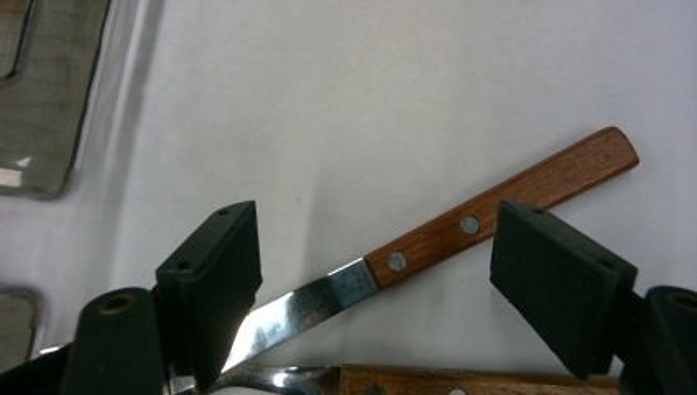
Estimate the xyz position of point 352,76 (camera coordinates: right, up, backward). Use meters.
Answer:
(0.002, 0.048, -0.142)

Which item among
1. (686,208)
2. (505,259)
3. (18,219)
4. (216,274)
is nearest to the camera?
(216,274)

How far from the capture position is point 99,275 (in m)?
0.141

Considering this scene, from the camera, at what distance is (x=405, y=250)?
0.121 m

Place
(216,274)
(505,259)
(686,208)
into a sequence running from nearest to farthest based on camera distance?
(216,274), (505,259), (686,208)

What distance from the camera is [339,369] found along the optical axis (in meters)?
0.119

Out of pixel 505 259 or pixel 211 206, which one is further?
pixel 211 206

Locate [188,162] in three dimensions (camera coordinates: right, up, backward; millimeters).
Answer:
(-65, 14, -144)

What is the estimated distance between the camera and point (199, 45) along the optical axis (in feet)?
0.493

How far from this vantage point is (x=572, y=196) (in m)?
0.120

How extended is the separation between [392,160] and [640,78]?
0.315ft

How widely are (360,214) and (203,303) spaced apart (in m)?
0.078

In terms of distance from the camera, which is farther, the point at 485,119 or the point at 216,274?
the point at 485,119

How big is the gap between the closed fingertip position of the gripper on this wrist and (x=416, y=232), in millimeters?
17

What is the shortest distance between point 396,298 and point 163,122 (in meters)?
0.117

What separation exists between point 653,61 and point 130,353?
180 millimetres

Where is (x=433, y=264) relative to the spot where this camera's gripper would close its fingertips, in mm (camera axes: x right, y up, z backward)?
(19, -15, -7)

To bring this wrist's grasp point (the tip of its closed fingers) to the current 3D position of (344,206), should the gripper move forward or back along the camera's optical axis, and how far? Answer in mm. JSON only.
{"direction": "forward", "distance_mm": 21}

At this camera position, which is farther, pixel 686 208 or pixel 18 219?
pixel 18 219

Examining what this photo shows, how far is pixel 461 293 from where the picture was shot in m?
0.127

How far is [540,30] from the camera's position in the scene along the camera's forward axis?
0.448 feet

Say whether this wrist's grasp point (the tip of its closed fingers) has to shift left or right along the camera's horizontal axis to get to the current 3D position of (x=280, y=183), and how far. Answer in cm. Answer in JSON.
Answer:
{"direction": "left", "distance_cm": 3.6}

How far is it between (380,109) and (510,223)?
2.75 inches

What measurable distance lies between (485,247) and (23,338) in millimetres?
174

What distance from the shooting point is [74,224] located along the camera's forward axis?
14.5 centimetres

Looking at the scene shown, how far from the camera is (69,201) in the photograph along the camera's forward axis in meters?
0.146

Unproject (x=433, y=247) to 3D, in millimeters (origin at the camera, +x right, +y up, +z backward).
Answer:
(29, -17, -120)
